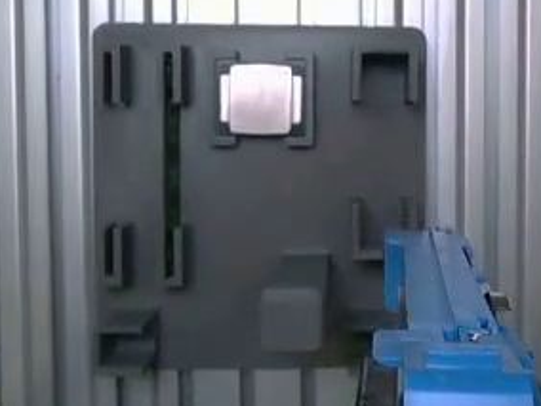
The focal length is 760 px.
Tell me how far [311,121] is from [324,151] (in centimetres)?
2.1

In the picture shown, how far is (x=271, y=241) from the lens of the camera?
18.87 inches

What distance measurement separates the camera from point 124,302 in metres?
0.487

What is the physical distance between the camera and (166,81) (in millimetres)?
471

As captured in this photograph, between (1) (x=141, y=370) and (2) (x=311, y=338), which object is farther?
(1) (x=141, y=370)

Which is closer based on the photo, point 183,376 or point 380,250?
point 380,250

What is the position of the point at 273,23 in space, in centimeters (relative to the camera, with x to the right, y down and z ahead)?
(0.2, -11.4, 47.8)

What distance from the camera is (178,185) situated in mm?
479

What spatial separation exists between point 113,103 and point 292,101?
0.109 m

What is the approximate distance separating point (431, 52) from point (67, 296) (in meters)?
0.276

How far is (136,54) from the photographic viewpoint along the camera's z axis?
47.6 cm

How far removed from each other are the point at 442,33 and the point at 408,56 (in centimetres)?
4.0

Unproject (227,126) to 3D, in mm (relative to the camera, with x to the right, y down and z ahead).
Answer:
(-25, -47, 468)

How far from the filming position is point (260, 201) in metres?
0.477

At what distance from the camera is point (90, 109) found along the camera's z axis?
487 millimetres

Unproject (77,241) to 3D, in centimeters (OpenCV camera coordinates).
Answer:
(-11.8, 2.3, 49.3)

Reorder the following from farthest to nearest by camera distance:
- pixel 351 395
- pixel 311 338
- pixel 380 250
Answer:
pixel 351 395, pixel 380 250, pixel 311 338

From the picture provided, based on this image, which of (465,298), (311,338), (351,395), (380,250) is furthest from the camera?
(351,395)

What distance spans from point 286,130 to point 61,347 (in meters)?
0.197

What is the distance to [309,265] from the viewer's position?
0.437m

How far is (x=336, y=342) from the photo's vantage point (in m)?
0.484

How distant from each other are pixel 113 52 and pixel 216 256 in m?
0.139

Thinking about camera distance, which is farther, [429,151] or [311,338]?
[429,151]
